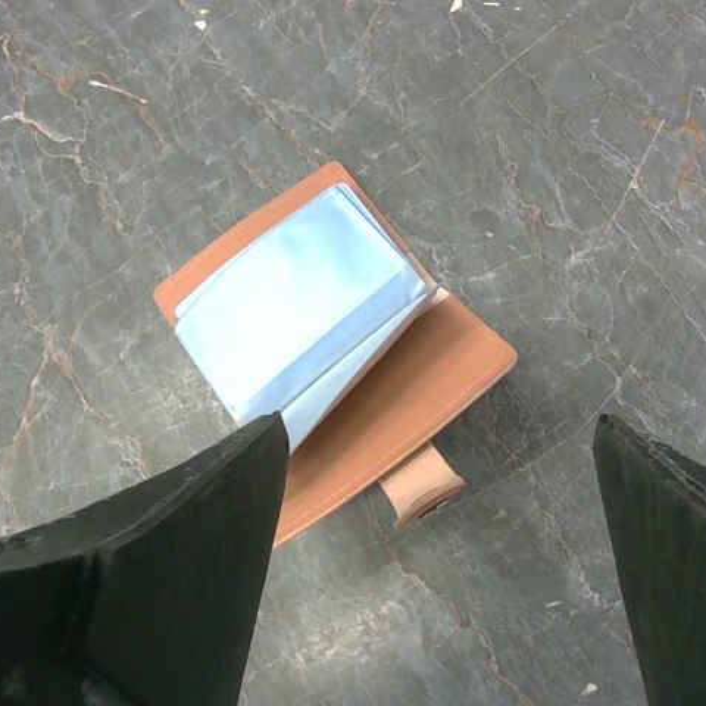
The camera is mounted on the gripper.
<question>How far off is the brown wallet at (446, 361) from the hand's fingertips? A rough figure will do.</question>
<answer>68 millimeters</answer>
